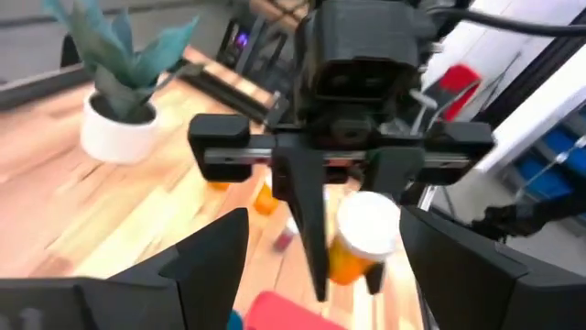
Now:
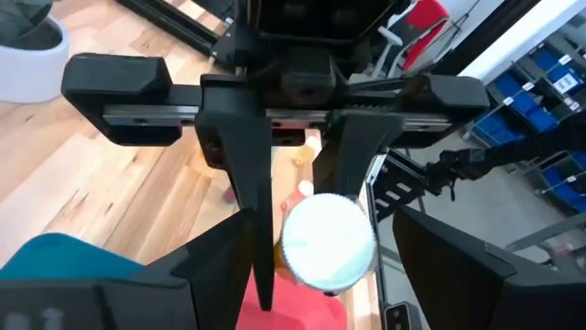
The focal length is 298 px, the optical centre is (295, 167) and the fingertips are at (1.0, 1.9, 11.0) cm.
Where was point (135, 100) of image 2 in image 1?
[226, 144]
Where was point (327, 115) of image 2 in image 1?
[366, 154]
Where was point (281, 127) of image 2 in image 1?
[331, 165]
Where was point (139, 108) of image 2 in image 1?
[228, 150]
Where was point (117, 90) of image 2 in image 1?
[221, 134]
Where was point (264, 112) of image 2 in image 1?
[318, 151]
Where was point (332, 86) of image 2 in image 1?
[368, 130]
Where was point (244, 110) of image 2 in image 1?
[305, 148]
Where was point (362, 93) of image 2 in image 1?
[392, 136]
